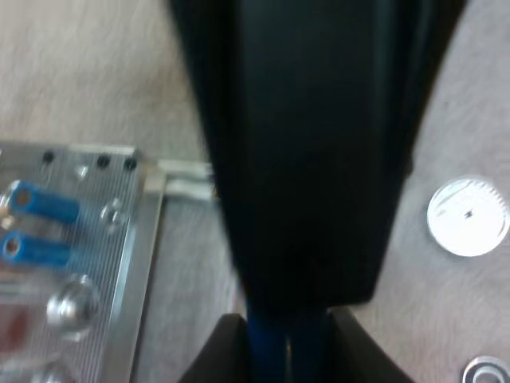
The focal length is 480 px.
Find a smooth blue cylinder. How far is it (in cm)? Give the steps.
Location: (29, 199)
Opposite edges: (12, 194), (79, 211)
Size in pixels = √((79 - 12)² + (211 - 194)²) = 69 px
Actual size ≈ 4.8 cm
Distance from the camera = focal length · actual size / size in pixels = 480 · 4.8 / 69 = 33.4 cm
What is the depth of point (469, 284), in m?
0.333
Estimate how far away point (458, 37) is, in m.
0.367
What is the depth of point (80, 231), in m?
0.346
